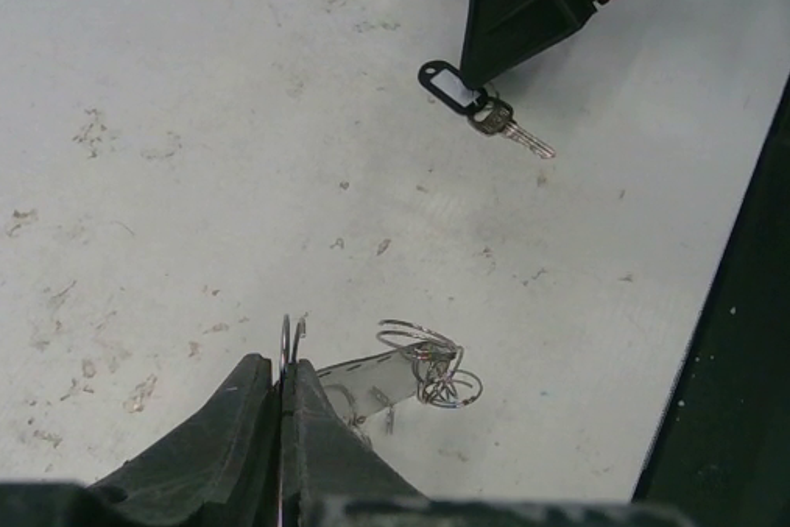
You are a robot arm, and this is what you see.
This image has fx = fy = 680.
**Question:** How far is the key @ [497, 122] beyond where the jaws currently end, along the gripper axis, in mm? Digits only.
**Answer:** 241

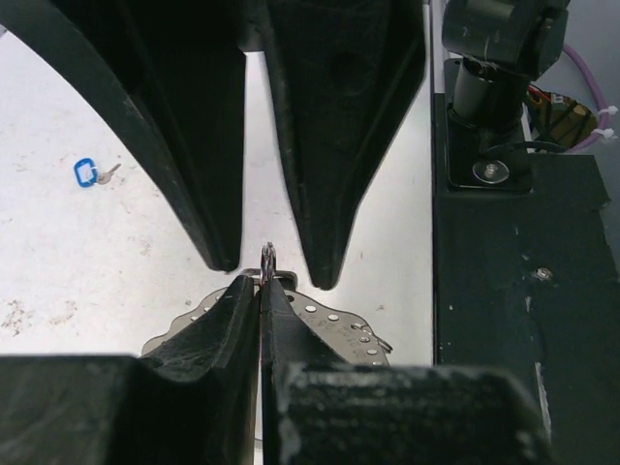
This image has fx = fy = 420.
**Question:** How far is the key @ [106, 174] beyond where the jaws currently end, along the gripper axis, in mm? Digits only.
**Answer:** 262

